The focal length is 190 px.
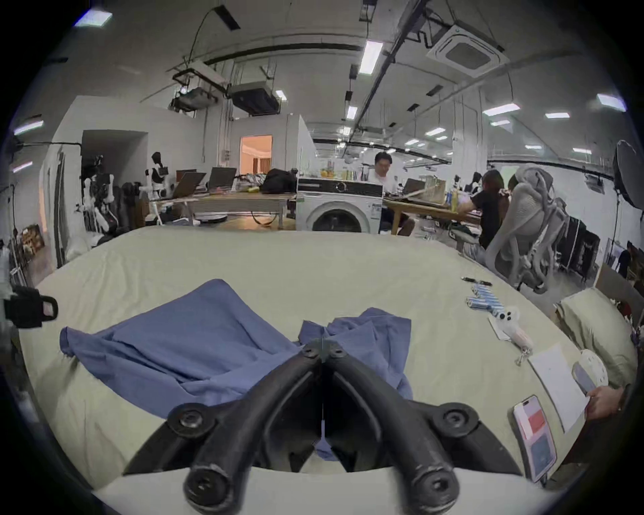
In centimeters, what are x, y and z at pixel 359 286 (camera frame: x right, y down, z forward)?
(9.3, 7.2, 46.4)

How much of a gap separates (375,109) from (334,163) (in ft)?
26.799

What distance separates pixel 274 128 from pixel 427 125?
604.2cm

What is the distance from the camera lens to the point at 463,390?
0.608ft

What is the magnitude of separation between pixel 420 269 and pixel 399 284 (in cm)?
16.4

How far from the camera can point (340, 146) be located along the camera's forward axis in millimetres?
7381

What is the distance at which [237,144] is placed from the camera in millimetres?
5117

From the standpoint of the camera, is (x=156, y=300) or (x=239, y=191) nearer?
(x=156, y=300)

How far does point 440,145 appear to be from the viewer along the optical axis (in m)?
6.059

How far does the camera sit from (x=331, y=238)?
0.868 metres

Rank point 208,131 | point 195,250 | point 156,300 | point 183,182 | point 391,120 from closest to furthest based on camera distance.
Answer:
point 156,300
point 195,250
point 183,182
point 208,131
point 391,120

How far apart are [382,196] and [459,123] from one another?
6.351m

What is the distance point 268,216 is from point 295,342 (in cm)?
163.9

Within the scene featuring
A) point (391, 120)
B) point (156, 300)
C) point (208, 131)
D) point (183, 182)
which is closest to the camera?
point (156, 300)

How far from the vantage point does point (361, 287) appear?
46.1 centimetres

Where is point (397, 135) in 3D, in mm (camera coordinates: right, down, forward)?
(3528, -5719, 7288)

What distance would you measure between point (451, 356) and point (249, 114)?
698.1 cm

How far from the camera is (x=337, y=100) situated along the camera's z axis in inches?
244.77

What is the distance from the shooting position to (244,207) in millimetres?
1185

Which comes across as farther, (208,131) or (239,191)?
(208,131)

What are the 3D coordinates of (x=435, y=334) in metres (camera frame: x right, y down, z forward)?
(0.219, 0.146, 0.305)

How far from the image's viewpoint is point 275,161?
541.5 centimetres
